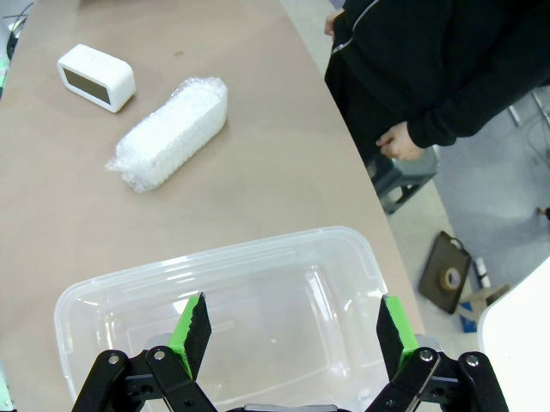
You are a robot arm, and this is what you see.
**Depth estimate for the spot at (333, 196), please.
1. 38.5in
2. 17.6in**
2

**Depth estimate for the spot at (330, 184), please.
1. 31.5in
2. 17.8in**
2

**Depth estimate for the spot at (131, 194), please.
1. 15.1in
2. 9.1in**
1

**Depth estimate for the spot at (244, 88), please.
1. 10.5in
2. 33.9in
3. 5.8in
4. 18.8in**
4

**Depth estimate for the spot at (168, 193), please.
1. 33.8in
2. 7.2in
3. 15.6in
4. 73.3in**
3

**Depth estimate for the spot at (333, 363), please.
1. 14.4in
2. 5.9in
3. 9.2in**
1

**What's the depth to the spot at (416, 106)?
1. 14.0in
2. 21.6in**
2

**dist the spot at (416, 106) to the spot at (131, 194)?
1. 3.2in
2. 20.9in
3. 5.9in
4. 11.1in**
2

